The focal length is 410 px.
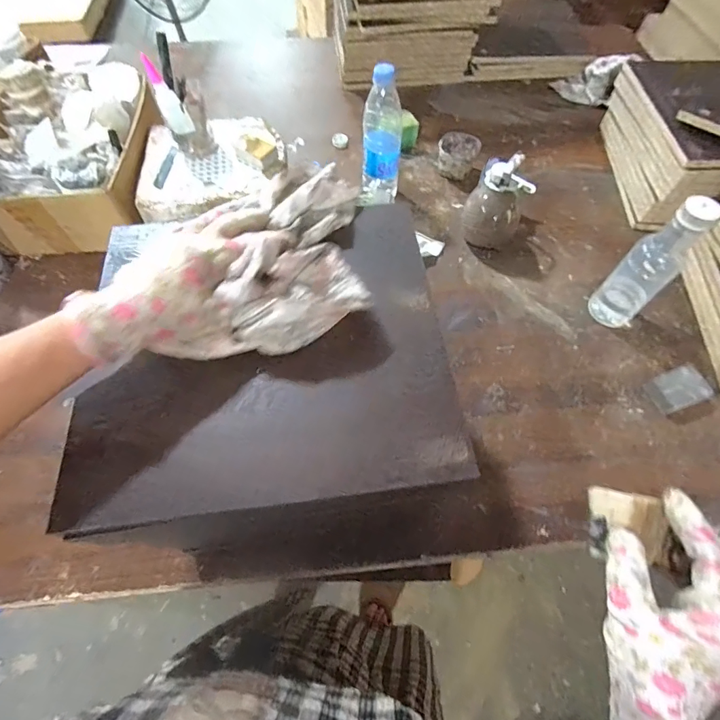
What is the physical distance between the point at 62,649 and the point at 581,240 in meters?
1.601

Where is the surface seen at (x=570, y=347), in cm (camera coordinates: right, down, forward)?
(31.9, -1.9, 62.1)

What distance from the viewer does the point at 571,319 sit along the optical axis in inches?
25.78

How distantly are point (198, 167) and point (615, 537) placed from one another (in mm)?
714

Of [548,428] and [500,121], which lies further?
[500,121]

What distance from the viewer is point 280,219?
0.374 metres

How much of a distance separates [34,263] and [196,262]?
598mm

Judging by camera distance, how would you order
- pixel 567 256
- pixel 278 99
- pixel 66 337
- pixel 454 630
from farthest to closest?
1. pixel 454 630
2. pixel 278 99
3. pixel 567 256
4. pixel 66 337

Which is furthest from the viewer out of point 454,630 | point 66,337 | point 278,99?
point 454,630

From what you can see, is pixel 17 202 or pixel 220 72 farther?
pixel 220 72

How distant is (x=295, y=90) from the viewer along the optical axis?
1.016m

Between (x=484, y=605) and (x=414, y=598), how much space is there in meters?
0.190

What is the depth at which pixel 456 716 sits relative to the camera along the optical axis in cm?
101.3

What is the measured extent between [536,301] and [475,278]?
4.13 inches

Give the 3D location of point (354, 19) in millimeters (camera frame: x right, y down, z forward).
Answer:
(-10, -669, 803)

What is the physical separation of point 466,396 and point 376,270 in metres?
0.290

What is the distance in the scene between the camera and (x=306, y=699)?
27.5cm

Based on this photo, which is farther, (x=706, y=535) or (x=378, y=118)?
(x=378, y=118)

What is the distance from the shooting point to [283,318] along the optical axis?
0.970ft

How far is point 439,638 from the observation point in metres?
1.116

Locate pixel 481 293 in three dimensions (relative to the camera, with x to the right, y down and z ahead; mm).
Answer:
(199, -108, 669)

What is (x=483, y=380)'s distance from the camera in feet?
1.951

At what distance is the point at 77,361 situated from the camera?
25.7 cm
